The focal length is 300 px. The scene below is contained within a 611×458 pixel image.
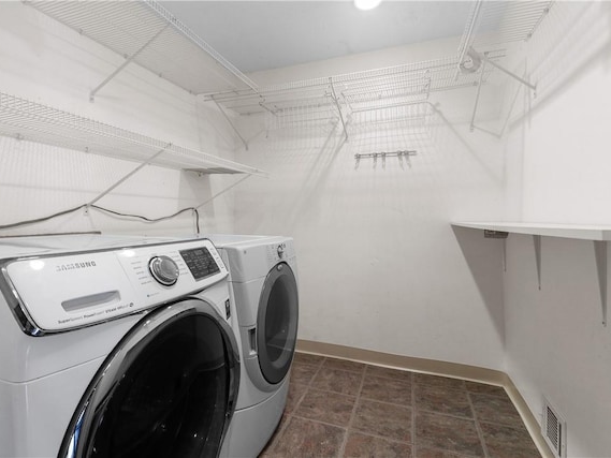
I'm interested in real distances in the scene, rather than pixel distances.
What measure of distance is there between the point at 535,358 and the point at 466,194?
3.42ft

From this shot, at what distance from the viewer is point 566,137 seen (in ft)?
4.24

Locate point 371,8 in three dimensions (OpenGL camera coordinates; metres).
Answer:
(0.37, 1.27, -1.73)

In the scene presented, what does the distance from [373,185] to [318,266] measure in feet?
2.53

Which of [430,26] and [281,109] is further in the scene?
[281,109]

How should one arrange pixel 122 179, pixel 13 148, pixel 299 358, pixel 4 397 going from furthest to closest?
pixel 299 358, pixel 122 179, pixel 13 148, pixel 4 397

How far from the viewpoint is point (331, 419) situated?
1630 millimetres

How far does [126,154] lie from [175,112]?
2.14ft

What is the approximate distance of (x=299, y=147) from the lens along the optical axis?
247 centimetres

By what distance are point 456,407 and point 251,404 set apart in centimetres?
126

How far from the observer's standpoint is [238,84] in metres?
2.08

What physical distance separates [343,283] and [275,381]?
3.70 feet

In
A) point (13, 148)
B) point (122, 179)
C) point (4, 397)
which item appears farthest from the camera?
point (122, 179)

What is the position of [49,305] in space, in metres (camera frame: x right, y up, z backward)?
(-0.46, -0.14, -0.52)

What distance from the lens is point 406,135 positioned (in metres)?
2.21

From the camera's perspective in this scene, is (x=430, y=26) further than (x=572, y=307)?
Yes

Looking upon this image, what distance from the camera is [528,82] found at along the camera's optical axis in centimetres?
168

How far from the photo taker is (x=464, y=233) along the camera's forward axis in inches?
82.1

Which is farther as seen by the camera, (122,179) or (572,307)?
(122,179)

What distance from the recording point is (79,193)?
55.6 inches

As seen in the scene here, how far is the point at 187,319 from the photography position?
827 mm

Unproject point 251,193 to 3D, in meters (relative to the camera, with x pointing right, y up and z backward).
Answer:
(-0.48, 0.31, -2.61)

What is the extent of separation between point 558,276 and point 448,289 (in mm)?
861
